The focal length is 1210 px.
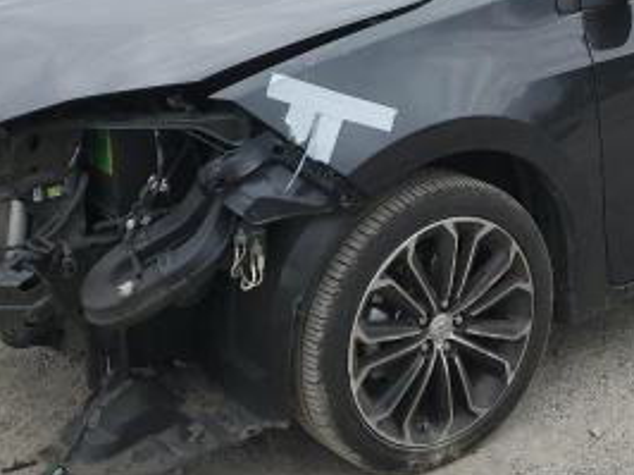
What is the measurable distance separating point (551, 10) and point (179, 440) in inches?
54.9

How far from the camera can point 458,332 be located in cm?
309

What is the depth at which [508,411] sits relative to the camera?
3251mm

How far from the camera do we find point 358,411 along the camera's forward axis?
2.95 meters

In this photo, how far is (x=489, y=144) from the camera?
116 inches

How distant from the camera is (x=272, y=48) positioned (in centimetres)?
278

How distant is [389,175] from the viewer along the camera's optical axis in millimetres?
2803

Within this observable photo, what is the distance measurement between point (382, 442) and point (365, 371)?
197 mm

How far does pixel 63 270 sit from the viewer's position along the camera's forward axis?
2.76 m

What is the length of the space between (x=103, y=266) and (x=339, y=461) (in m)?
0.88

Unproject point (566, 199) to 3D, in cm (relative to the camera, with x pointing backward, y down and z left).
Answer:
(-313, -10, -65)

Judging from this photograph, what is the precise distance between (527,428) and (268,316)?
91 cm

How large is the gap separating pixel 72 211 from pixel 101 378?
40 centimetres

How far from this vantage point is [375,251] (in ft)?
9.31

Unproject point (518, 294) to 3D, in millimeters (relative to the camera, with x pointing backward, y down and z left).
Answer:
(-3155, 152, -527)

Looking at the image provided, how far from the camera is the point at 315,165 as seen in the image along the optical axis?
8.92ft

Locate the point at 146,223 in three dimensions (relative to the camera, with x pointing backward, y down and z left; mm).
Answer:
(-2799, -36, 377)

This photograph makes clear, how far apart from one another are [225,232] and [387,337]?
51 centimetres
